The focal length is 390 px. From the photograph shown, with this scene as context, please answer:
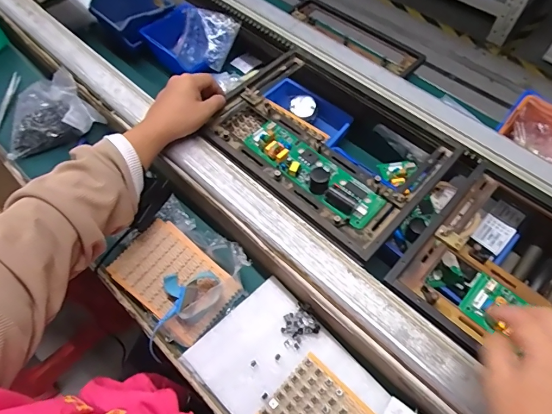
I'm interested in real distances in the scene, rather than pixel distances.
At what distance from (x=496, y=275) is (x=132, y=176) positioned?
412 mm

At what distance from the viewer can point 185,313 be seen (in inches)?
16.66

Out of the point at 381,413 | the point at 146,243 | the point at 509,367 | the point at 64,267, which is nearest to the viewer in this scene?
the point at 509,367

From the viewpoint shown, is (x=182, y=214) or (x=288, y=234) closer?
(x=288, y=234)

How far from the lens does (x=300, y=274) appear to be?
414 millimetres

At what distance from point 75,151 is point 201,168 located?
13.8cm

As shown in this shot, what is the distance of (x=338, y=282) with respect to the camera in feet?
1.32

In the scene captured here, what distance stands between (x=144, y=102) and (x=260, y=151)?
19.3 centimetres

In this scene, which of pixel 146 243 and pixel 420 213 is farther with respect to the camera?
pixel 420 213

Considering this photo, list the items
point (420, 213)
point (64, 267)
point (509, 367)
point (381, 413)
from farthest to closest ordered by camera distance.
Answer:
point (420, 213)
point (381, 413)
point (64, 267)
point (509, 367)

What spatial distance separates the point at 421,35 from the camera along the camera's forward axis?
6.638 ft

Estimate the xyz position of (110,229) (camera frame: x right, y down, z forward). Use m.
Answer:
(-0.179, 0.024, 0.418)

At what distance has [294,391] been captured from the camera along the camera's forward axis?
0.40 meters

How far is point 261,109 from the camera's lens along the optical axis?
552 mm

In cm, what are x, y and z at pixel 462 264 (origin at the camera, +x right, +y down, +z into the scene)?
(23.9, 7.4, 49.6)

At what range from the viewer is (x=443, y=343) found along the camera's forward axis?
1.222 feet

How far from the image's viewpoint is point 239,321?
0.43 meters

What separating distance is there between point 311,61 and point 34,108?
1.374 feet

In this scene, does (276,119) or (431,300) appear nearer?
(431,300)

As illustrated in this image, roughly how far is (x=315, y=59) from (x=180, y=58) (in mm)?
302

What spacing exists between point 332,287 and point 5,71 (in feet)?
2.58

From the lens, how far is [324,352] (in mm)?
421

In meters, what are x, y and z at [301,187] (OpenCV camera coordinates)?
(0.032, -0.024, 0.483)
